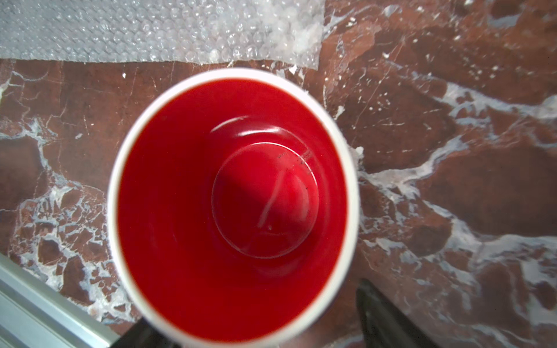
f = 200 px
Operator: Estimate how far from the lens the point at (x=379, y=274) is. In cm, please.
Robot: 12.7
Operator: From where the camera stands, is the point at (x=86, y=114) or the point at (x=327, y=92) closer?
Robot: point at (x=327, y=92)
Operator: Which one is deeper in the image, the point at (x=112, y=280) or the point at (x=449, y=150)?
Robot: point at (x=112, y=280)
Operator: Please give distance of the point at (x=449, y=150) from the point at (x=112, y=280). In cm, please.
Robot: 26.0
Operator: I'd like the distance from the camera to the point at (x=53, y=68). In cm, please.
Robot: 18.1
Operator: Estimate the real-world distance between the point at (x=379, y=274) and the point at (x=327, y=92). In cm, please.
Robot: 12.1
